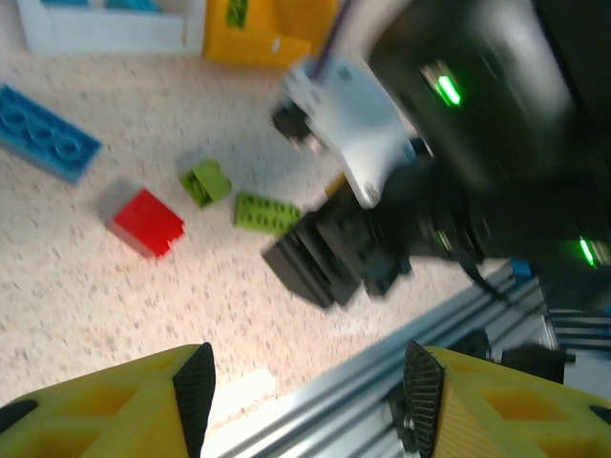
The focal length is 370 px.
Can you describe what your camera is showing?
Your yellow and black gripper fingers are at the bottom edge, with toy bricks on a pale table, bins at the top and blurry black robotic equipment on the right.

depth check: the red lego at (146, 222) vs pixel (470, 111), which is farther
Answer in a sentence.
The farther one is the red lego at (146, 222).

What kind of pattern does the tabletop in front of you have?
It is pale with small darker speckles scattered all over.

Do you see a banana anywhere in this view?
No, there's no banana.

